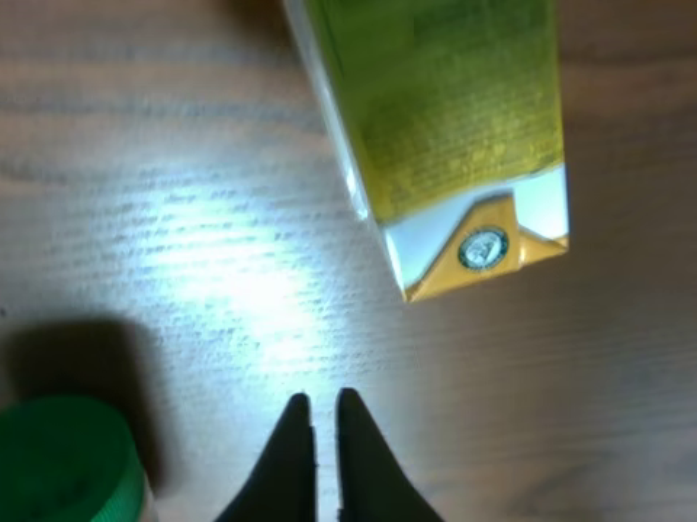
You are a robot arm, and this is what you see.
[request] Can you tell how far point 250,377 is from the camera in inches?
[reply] 7.3 in
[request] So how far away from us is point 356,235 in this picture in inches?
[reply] 6.3 in
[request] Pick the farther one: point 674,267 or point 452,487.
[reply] point 452,487
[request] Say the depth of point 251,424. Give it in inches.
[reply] 7.8 in
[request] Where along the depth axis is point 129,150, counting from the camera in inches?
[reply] 5.2 in
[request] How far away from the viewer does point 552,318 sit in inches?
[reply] 7.6 in
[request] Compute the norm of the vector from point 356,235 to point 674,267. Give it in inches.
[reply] 5.1 in
